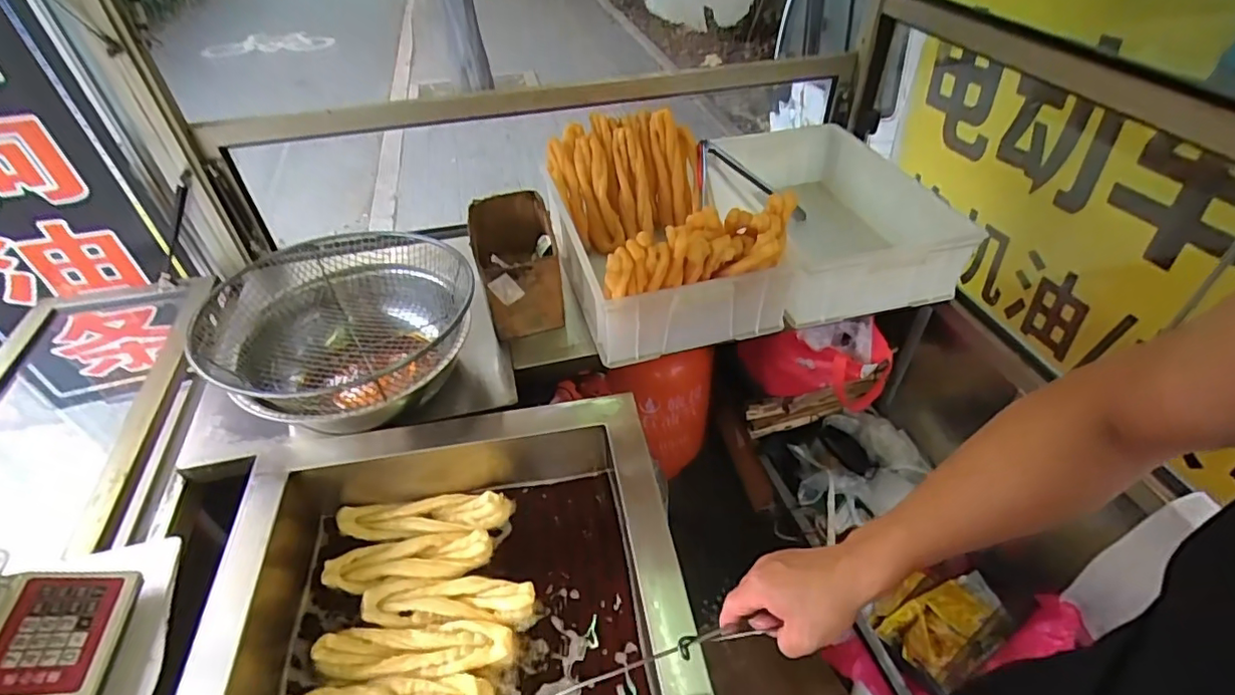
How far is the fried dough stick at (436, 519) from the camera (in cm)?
86.6
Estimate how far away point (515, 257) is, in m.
1.01
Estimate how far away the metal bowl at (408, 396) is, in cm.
92.0
